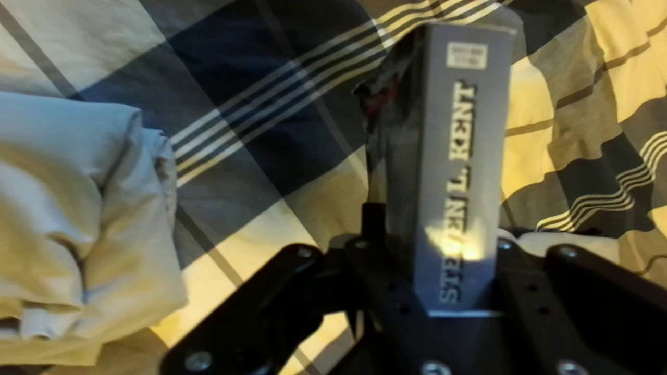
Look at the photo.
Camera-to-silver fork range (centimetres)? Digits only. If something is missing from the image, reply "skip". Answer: skip
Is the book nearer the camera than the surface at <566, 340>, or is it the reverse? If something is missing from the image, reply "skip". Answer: surface at <566, 340>
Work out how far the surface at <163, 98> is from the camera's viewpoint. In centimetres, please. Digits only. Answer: 30
